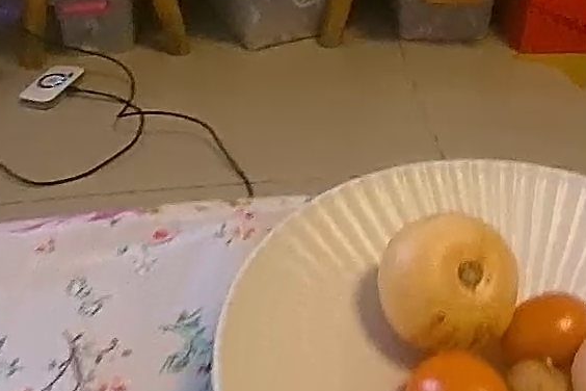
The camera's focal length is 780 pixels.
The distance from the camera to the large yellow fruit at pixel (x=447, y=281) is 25.9 cm.
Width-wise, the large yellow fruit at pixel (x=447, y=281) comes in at 4.9 cm.
